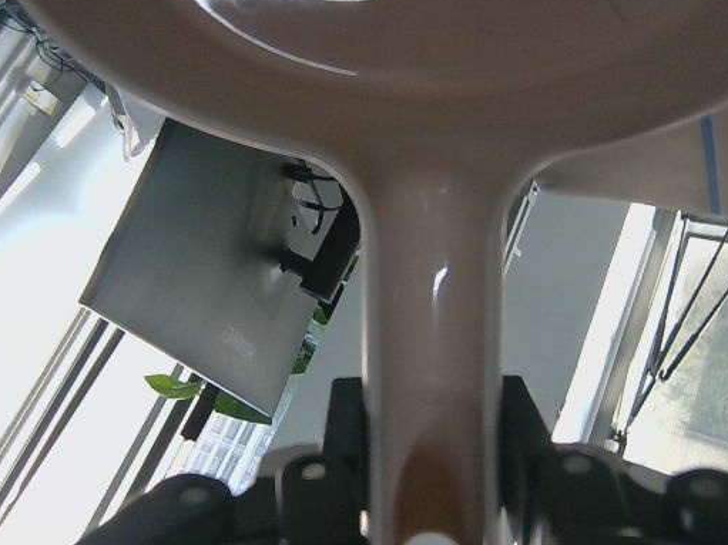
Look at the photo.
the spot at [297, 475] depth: 4 inches
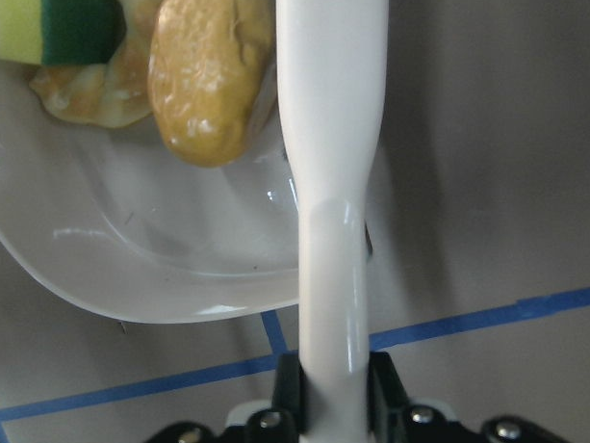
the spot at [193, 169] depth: 10 inches
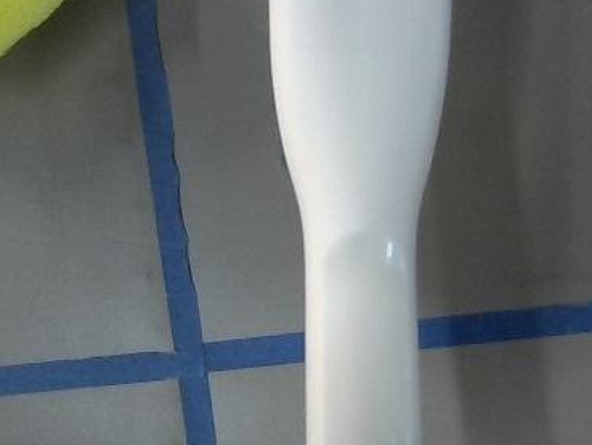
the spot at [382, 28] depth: 6 inches
